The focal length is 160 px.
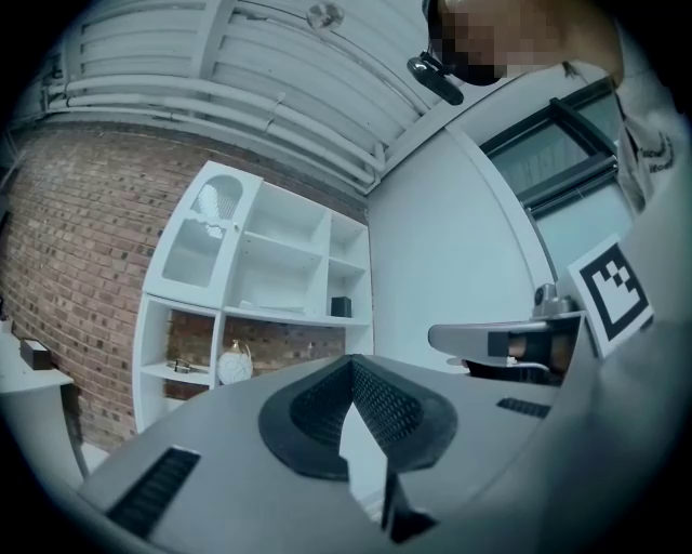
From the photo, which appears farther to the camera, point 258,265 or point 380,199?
point 380,199

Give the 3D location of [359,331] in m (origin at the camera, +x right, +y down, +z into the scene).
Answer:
(0.061, 0.324, 0.916)

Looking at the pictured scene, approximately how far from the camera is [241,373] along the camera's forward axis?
0.454m

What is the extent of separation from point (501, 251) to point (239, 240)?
1217mm

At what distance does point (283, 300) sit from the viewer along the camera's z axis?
2.823 feet

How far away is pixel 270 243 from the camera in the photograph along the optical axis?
0.686 metres

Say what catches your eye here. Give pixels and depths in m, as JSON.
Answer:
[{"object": "dark block", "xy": [341, 306], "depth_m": 0.848}]

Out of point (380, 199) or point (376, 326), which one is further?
point (380, 199)

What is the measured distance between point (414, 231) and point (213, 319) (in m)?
1.367

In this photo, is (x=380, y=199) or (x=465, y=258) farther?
(x=380, y=199)

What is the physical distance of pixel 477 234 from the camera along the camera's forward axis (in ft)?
2.514

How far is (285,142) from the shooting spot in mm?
1040

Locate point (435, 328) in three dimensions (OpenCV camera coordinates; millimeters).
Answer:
(75, 46, 130)

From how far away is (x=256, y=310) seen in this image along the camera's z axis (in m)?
0.555

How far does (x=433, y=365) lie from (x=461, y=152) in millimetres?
1460

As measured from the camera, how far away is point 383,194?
1542mm

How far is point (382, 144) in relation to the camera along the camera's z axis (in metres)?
1.381

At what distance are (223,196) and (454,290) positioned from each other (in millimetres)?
1249
